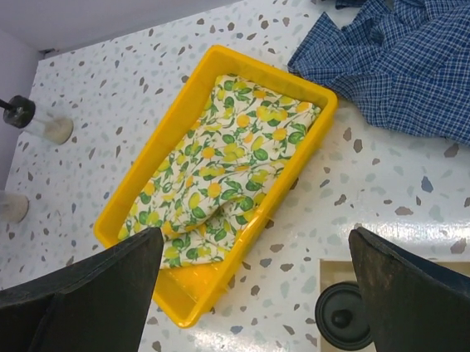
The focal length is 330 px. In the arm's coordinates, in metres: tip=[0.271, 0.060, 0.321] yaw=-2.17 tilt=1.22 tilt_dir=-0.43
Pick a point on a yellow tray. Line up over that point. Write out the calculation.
Yellow tray: pixel (187, 291)
Where the gripper would land: (355, 272)
Gap right in the picture ≈ -0.255 m
Gap up in the picture ≈ -0.023 m
Picture right, in the arm's axes = (cos(yaw), sin(yaw)) = (cos(-2.17), sin(-2.17)) = (-0.564, -0.826)
Picture up, in the arm's axes = (-sin(yaw), cos(yaw)) = (0.826, -0.564)
Move = gap right × picture right + gap up × picture up = -0.255 × (-0.564, -0.826) + (-0.023) × (0.826, -0.564) = (0.125, 0.224) m
Goal = tip + move = (0.271, 0.060) + (0.125, 0.224) = (0.396, 0.284) m
Distance to move = √(0.125² + 0.224²) = 0.257 m
Lined up before the move (within 0.02 m)? 0.257 ≥ 0.02, so no
